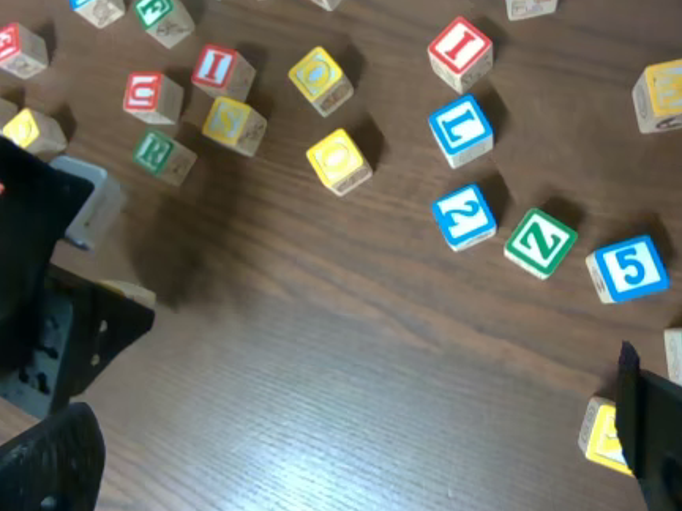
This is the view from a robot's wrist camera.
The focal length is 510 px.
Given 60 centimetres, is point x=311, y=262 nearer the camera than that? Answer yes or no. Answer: Yes.
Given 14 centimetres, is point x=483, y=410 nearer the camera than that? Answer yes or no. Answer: No.
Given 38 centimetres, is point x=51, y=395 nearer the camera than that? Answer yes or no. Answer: Yes.
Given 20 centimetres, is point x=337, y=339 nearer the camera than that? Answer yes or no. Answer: No.
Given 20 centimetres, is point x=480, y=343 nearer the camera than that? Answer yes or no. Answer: No.
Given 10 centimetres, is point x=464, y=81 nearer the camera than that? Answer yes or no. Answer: No.
